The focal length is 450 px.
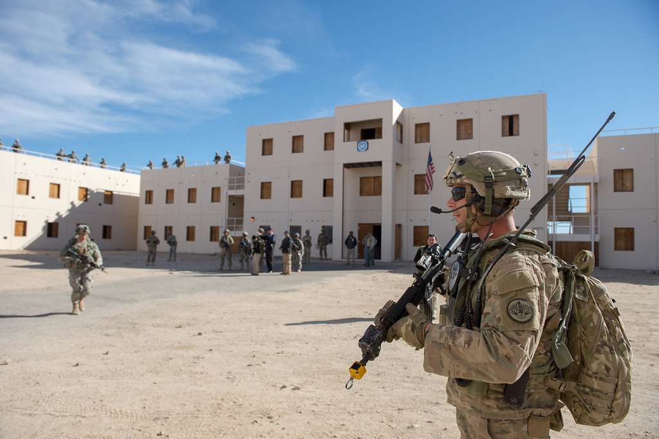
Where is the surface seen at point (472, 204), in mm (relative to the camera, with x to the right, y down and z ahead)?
(695, -73, 2174)

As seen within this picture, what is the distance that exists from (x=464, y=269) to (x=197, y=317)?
757 cm

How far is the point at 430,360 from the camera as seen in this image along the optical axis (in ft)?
5.85

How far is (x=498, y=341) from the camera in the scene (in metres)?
1.67

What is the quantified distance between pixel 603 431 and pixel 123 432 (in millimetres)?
4014

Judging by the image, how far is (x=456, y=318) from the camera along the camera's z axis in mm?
1990

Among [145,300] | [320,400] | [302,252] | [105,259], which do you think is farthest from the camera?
[105,259]

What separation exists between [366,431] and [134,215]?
42.2 m

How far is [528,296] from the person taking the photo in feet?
5.57

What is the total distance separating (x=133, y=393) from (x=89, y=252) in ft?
17.8

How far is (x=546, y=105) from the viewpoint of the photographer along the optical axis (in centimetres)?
2353

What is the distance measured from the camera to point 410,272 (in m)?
18.9

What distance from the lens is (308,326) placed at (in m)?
7.93

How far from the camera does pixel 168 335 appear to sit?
7.18m

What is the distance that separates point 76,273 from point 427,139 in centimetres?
2164

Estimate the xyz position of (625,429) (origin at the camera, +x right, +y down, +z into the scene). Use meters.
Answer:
(2.52, 1.78, 3.81)

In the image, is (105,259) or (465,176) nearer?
(465,176)

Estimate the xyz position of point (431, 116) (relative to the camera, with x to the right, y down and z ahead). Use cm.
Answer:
(603, -607, 2648)

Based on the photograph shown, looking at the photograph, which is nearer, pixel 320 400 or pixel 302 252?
pixel 320 400

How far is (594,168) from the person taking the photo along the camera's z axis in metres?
25.1

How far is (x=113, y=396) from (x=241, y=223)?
3024 cm

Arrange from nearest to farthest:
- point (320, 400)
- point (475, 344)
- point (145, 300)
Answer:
point (475, 344)
point (320, 400)
point (145, 300)

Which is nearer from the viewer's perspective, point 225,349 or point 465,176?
point 465,176
